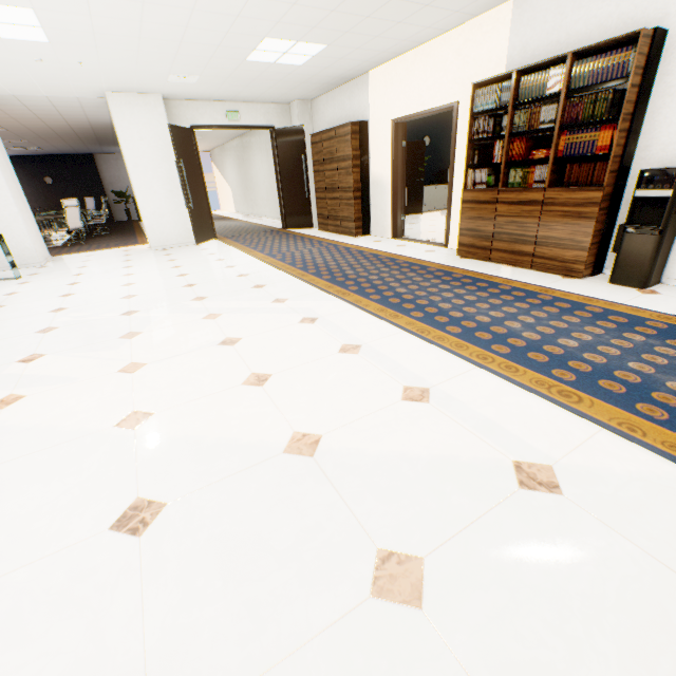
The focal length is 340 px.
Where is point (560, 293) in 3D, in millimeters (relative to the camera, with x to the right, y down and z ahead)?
(2263, -457, 3439)

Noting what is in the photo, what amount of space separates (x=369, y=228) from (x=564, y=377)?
6213mm

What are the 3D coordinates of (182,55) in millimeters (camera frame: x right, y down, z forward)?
(-2305, -4180, 5000)

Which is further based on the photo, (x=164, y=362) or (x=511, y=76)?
(x=511, y=76)

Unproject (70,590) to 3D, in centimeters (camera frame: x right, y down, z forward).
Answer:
(-91, 86, 115)

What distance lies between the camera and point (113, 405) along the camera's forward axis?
2.15m

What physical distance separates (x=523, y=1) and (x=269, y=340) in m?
4.92

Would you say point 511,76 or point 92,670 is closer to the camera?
point 92,670

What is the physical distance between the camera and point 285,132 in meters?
8.51

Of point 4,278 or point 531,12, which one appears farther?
point 4,278

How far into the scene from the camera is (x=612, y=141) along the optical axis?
336cm

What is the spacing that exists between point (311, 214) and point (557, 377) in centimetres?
822

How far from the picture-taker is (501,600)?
1041 millimetres

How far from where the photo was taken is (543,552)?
116cm

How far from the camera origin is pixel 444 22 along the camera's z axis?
14.9 ft

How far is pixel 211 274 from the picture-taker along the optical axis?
206 inches

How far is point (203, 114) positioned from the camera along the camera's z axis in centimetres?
773

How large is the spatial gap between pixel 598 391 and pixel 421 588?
1.57 meters

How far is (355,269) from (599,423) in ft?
11.8

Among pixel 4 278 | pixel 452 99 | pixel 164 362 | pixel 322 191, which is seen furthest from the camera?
pixel 322 191

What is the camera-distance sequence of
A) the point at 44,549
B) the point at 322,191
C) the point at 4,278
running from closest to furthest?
1. the point at 44,549
2. the point at 4,278
3. the point at 322,191

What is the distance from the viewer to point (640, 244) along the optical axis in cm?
332

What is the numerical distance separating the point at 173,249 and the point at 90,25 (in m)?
4.12
